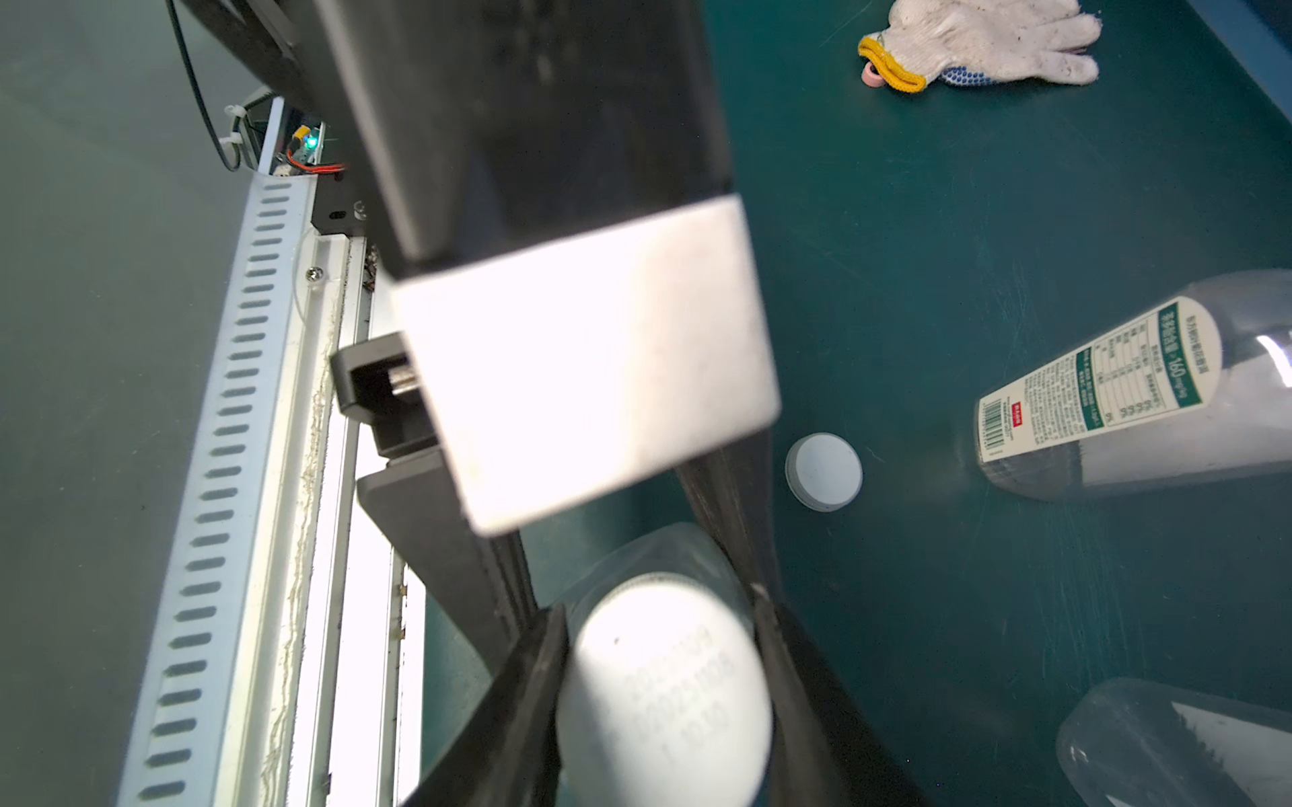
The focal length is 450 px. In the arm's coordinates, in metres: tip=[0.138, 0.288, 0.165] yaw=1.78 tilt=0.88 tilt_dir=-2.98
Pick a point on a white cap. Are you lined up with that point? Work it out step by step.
White cap: at (823, 466)
Going straight down, the gripper lands at: (649, 636)
Error right in the picture ~ 0.108 m
Error up in the picture ~ 0.071 m
Picture right, in the arm's axes = (cos(yaw), sin(yaw)) = (cos(1.78), sin(1.78)) = (-0.208, 0.978)
Picture up, in the arm's axes = (-sin(yaw), cos(yaw)) = (-0.978, -0.208)
Move = error right * picture right + error up * picture up = 0.108 * (-0.208, 0.978) + 0.071 * (-0.978, -0.208) = (-0.092, 0.091) m
New position = tip + move = (0.138, 0.288) + (-0.092, 0.091) = (0.046, 0.379) m
Distance to move = sqrt((-0.092)**2 + 0.091**2) = 0.129 m
Lined up (within 0.02 m)? 0.129 >= 0.02, so no
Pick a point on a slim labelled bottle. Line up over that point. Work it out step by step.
Slim labelled bottle: at (1164, 407)
Going straight down, the gripper lands at: (649, 636)
Error right in the picture ~ 0.202 m
Error up in the picture ~ 0.071 m
Picture right, in the arm's axes = (cos(yaw), sin(yaw)) = (cos(1.78), sin(1.78)) = (-0.208, 0.978)
Picture up, in the arm's axes = (-sin(yaw), cos(yaw)) = (-0.978, -0.208)
Move = error right * picture right + error up * picture up = 0.202 * (-0.208, 0.978) + 0.071 * (-0.978, -0.208) = (-0.111, 0.183) m
New position = tip + move = (0.138, 0.288) + (-0.111, 0.183) = (0.027, 0.471) m
Distance to move = sqrt((-0.111)**2 + 0.183**2) = 0.214 m
Lined up before the move (within 0.02 m)? 0.214 >= 0.02, so no
